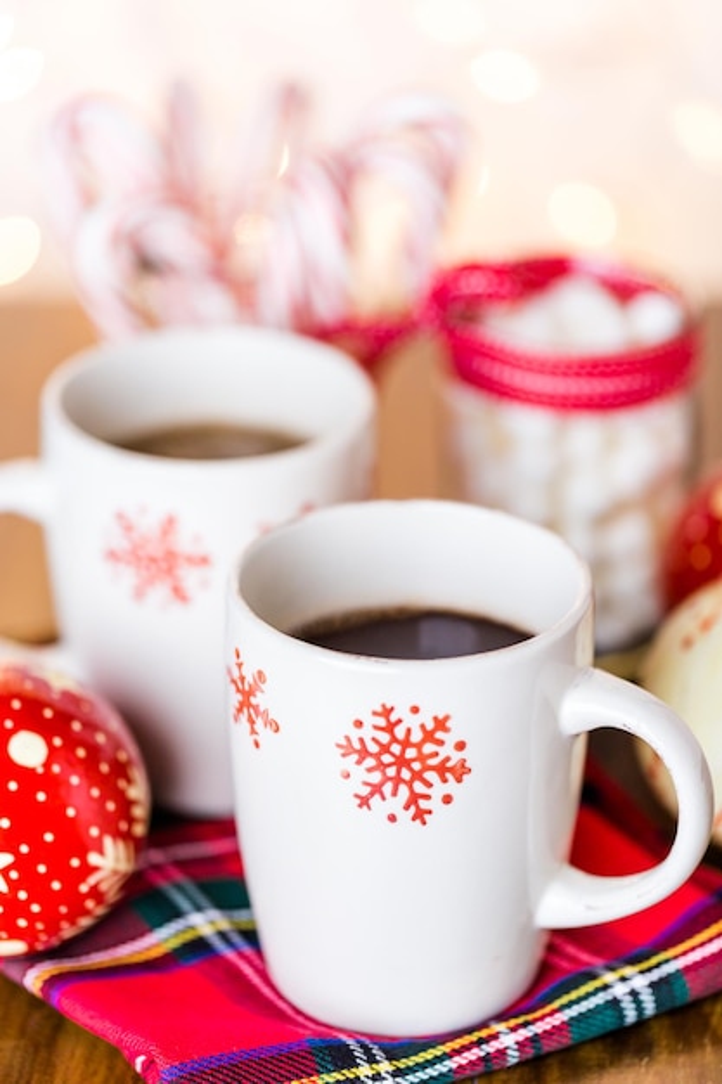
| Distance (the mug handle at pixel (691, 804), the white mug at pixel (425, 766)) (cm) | 6.2 |
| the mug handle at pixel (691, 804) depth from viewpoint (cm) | 56.7 |
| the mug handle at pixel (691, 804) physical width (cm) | 3.9 |
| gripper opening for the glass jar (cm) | 8.0 |
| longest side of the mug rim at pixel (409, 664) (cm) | 8.4 |
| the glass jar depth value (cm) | 73.3 |
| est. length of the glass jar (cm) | 11.9 |
